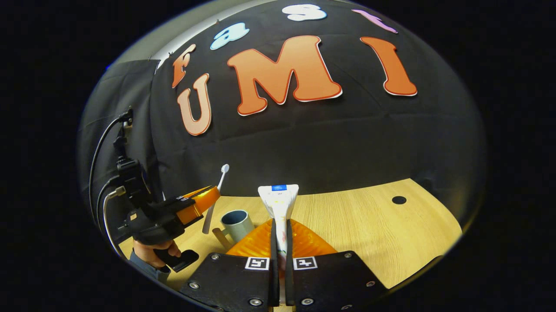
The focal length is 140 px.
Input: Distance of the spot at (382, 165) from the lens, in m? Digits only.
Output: 0.351
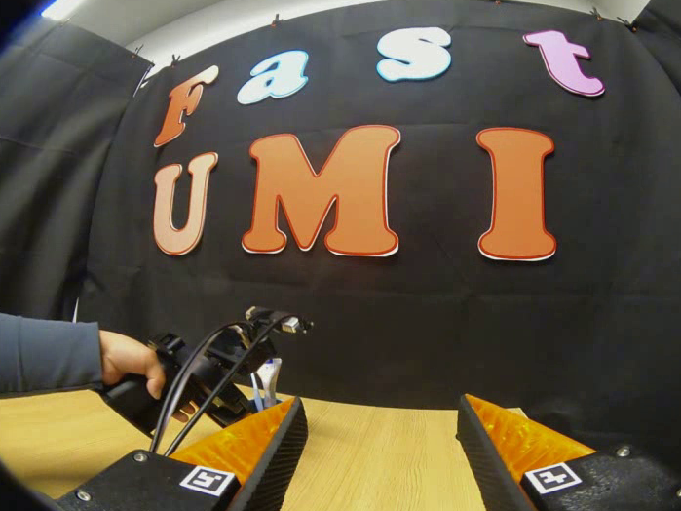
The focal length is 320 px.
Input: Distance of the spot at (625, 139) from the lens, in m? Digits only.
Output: 0.331
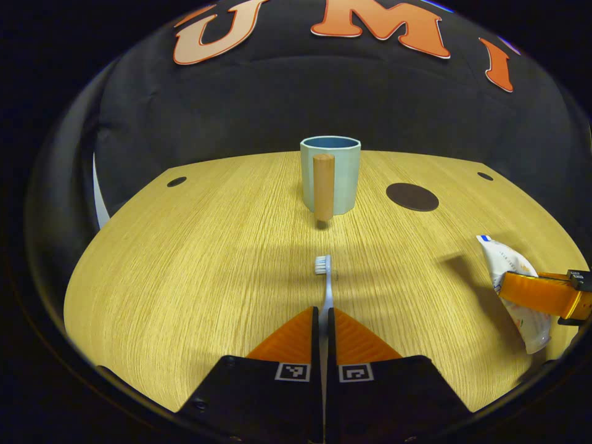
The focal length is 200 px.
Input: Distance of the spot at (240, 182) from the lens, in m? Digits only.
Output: 0.393
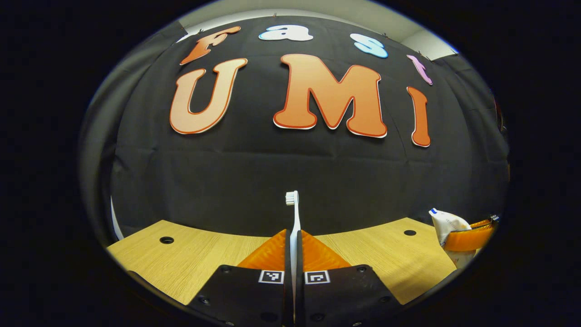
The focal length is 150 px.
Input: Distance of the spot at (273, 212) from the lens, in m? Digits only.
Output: 0.423
